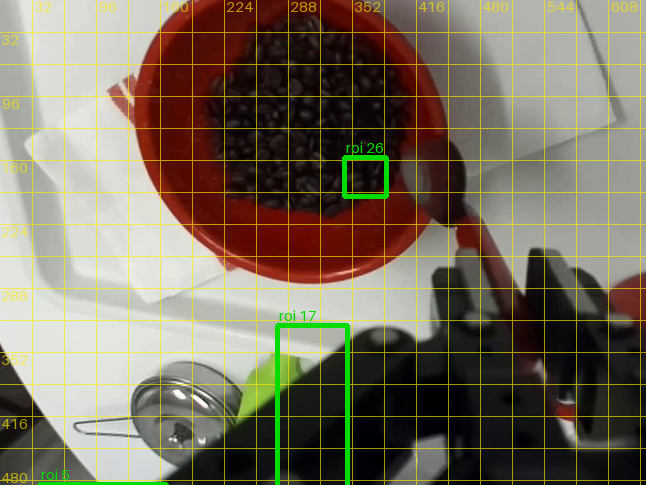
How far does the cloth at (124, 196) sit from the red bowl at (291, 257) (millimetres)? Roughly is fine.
Straight line: 140 mm.
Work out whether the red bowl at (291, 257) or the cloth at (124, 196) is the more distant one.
The cloth, it's more distant.
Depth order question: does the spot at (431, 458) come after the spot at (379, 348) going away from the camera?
Yep.
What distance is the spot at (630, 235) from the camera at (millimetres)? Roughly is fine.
Depth: 344 mm.
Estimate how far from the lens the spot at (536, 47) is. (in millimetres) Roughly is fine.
Roughly 309 mm from the viewpoint.
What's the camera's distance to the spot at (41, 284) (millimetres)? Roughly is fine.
About 488 mm.
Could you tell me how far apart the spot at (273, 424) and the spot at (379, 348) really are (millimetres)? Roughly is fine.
About 26 mm apart.
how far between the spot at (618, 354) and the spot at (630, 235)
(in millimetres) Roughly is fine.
Roughly 261 mm in a straight line.
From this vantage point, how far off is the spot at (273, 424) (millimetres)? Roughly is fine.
The camera is 101 mm from the spot at (273, 424).
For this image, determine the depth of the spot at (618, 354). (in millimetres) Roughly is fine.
Depth: 112 mm.
